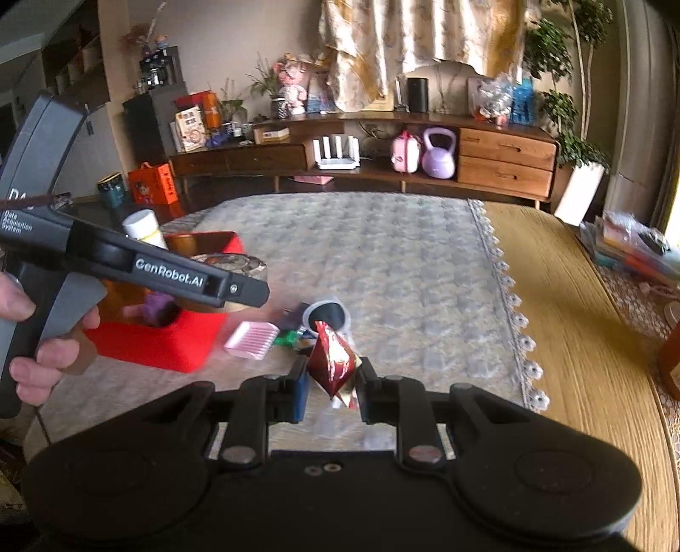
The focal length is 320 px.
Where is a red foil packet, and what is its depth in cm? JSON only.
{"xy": [331, 364], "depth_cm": 12.0}
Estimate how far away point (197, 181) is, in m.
2.286
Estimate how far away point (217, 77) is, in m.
1.810
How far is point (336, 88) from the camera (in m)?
1.538
